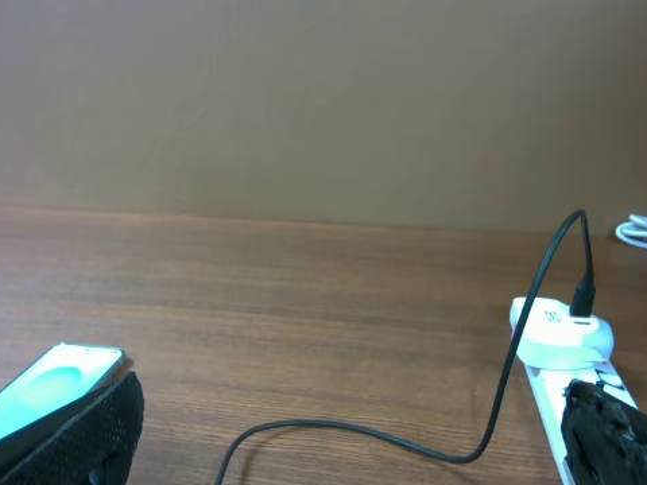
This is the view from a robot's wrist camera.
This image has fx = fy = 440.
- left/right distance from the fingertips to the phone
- 23.0 centimetres left
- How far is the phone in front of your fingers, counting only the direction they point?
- 20.0 centimetres
